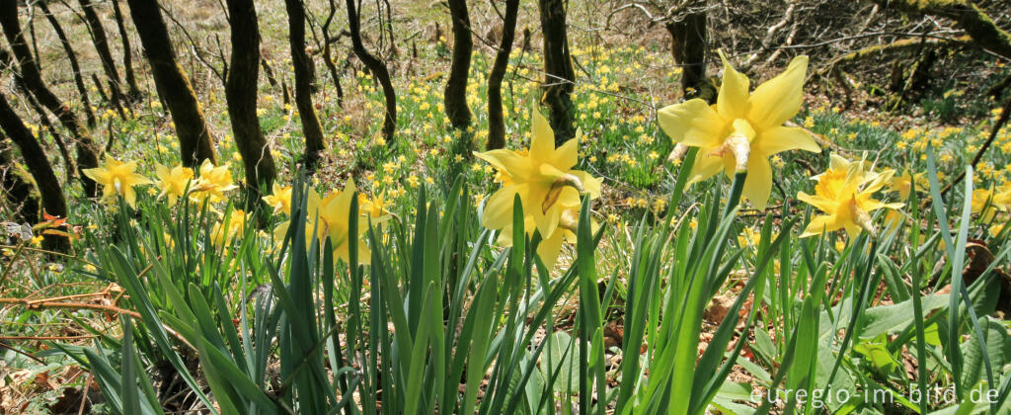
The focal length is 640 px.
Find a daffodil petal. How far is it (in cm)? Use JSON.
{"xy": [777, 97], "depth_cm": 22.0}
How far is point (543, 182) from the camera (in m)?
0.238
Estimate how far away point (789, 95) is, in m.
0.217
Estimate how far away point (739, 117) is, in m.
0.225
